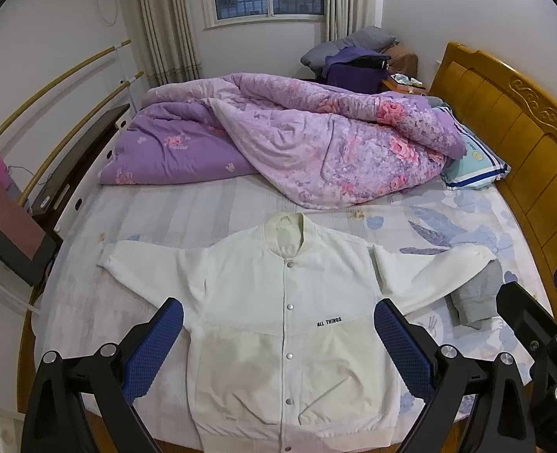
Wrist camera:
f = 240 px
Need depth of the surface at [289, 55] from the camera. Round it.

Depth: 2.51 metres.

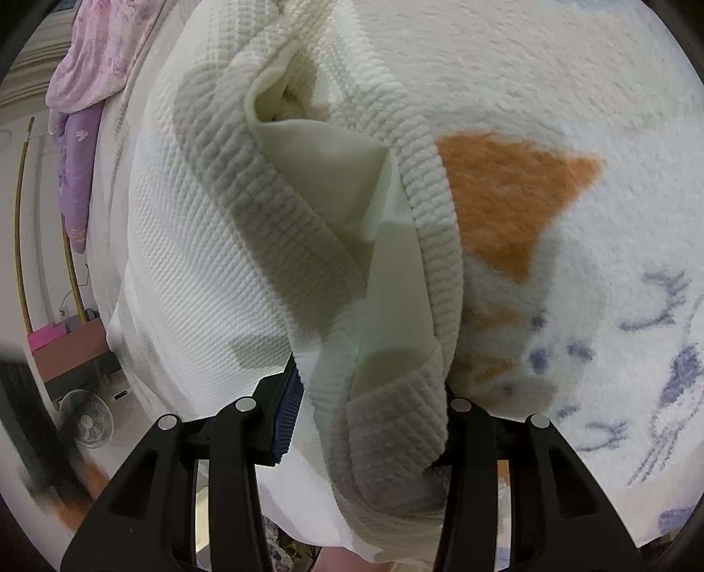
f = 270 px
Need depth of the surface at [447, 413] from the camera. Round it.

Depth: 0.07 metres.

